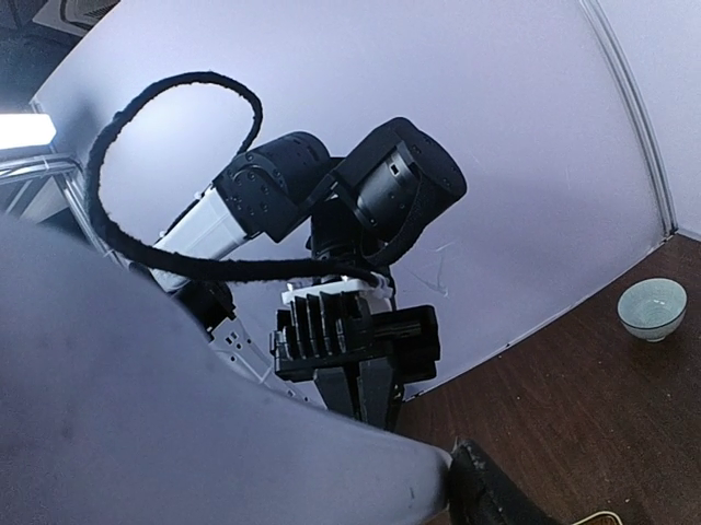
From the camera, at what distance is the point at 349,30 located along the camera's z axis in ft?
1.692

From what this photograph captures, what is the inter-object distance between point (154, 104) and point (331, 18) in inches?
13.27

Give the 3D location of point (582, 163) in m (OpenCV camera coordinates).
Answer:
(0.412, -0.177, 0.576)

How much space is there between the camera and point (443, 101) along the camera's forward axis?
1.809ft

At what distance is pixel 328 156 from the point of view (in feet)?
0.956

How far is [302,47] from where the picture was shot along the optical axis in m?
0.525

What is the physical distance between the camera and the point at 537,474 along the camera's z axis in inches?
14.73

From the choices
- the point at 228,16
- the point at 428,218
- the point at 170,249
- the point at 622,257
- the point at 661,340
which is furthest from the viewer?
the point at 622,257

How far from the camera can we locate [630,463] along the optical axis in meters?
0.302

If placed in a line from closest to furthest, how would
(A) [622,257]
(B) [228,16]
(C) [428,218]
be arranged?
(C) [428,218]
(B) [228,16]
(A) [622,257]

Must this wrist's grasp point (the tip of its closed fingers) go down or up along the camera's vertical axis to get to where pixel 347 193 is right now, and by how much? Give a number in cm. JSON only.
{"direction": "up", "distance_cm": 9.8}

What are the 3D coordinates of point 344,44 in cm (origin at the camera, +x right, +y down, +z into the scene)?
(-1.8, -34.4, 52.3)

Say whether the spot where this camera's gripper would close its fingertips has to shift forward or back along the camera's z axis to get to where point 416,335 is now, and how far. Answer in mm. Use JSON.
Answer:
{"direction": "forward", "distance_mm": 131}

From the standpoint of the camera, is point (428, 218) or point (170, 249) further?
point (170, 249)

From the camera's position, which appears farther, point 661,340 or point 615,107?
point 615,107

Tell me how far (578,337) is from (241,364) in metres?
0.519

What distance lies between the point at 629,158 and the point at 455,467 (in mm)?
744

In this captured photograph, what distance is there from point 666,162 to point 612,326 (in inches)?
13.83

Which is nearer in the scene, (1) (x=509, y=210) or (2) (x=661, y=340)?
(2) (x=661, y=340)

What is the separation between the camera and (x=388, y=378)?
0.194m

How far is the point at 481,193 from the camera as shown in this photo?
0.598 m

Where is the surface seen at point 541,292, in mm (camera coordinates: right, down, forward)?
(353, 62, 646)

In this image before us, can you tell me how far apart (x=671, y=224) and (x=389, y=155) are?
0.736 meters

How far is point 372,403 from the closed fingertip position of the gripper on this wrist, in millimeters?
103

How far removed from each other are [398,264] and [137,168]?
50.5 cm

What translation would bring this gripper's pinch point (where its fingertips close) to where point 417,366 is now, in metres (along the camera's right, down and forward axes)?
(0.039, 0.015, 0.142)

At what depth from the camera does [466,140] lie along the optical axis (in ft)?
1.875
